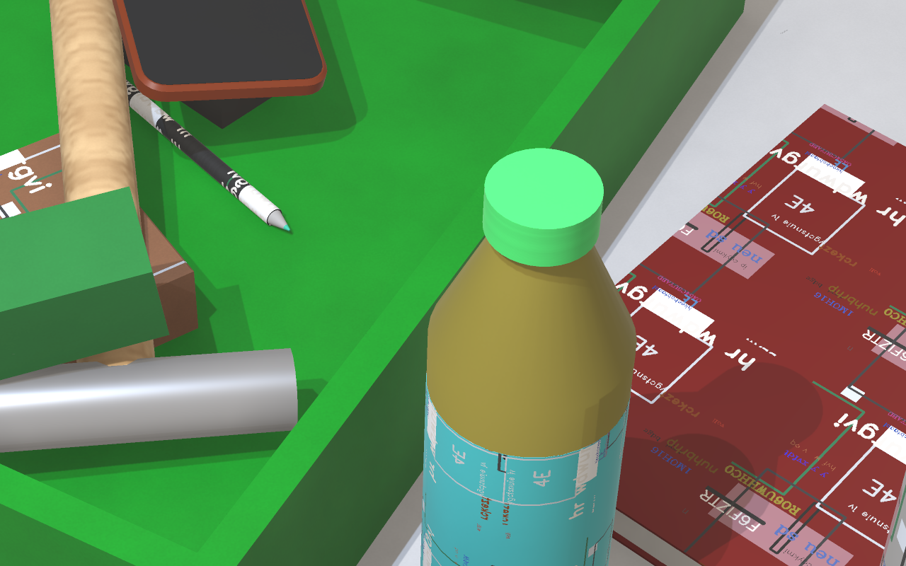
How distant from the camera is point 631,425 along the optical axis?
705 millimetres

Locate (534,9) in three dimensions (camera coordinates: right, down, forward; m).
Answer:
(0.033, -0.111, 0.878)

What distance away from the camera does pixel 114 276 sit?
0.648 metres

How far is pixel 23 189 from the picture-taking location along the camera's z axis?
75.2cm

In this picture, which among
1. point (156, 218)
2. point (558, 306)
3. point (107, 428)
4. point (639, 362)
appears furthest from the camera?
point (156, 218)

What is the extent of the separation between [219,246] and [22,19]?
0.506ft

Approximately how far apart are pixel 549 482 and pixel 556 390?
34 millimetres

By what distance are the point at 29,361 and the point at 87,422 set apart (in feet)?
0.088

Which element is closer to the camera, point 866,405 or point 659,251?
point 866,405

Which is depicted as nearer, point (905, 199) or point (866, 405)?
point (866, 405)

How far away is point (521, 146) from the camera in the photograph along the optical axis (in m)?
0.710

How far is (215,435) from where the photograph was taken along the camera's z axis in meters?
0.691

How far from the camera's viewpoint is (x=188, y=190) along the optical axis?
0.796m

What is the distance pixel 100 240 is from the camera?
655 mm

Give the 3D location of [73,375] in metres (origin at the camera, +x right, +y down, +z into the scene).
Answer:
(-0.118, 0.029, 0.677)

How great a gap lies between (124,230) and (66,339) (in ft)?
0.125

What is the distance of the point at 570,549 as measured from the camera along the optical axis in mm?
610
